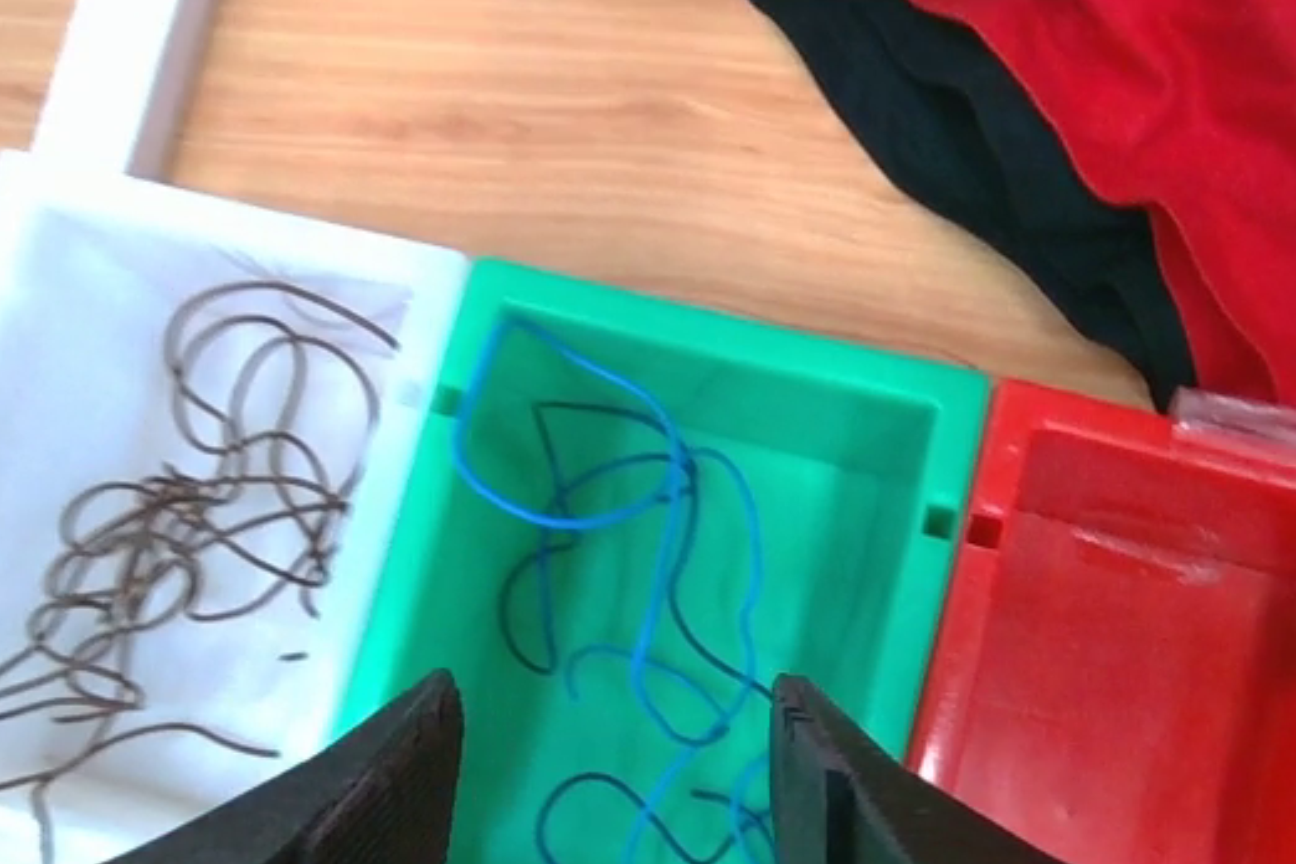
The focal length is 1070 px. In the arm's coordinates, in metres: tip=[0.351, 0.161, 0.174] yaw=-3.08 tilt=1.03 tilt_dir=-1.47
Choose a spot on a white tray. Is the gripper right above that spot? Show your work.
White tray: pixel (38, 420)
Spot straight below the gripper: (672, 719)
Offset right in the image: about -0.162 m
Offset up in the image: about 0.075 m
Image right, in the arm's axes = (cos(yaw), sin(yaw)) = (cos(-3.08), sin(-3.08)) = (-0.998, -0.062)
Image up, in the arm's axes = (-sin(yaw), cos(yaw)) = (0.062, -0.998)
Move = offset right * image right + offset up * image up = -0.162 * (-0.998, -0.062) + 0.075 * (0.062, -0.998) = (0.166, -0.065) m
New position = tip + move = (0.351, 0.161) + (0.166, -0.065) = (0.517, 0.096) m
Distance to move = sqrt(0.166^2 + (-0.065)^2) = 0.178 m
Lined up (within 0.02 m)? 0.178 >= 0.02, so no
